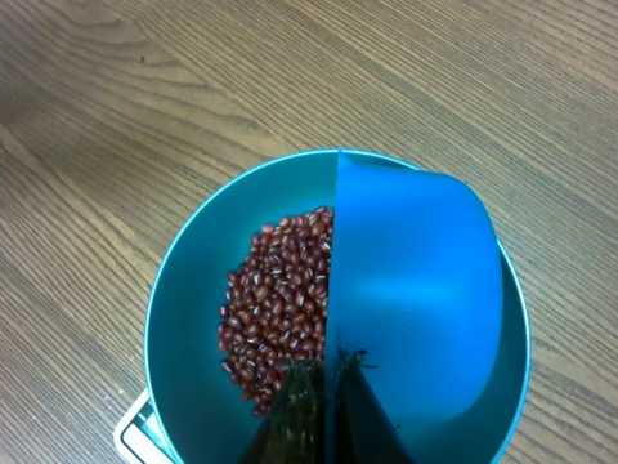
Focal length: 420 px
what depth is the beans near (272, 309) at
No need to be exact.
About 22 centimeters
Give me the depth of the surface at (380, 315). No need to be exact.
About 10 centimeters
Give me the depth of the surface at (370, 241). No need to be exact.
About 10 centimeters
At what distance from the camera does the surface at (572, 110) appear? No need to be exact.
About 29 centimeters
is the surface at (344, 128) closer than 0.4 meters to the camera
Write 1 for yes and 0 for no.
1
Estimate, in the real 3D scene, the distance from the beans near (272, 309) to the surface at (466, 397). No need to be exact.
About 13 centimeters
